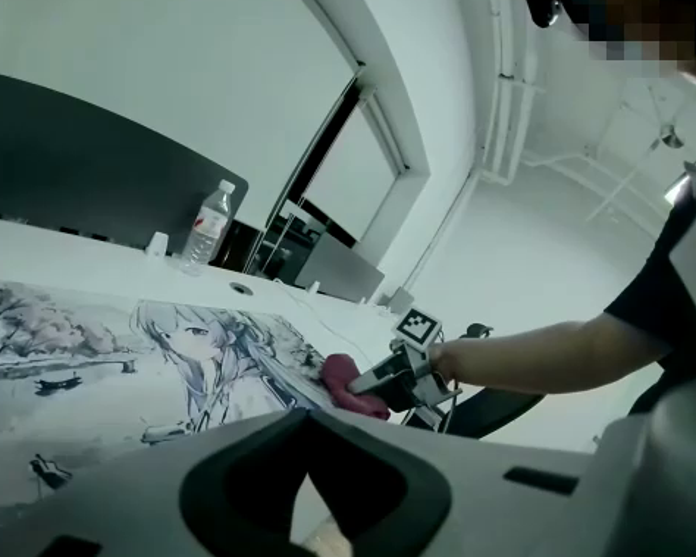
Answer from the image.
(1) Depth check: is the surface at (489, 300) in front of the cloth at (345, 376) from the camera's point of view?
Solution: No.
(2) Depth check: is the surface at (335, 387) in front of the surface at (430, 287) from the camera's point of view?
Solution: Yes.
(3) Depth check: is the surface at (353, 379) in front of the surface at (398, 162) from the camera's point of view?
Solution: Yes.
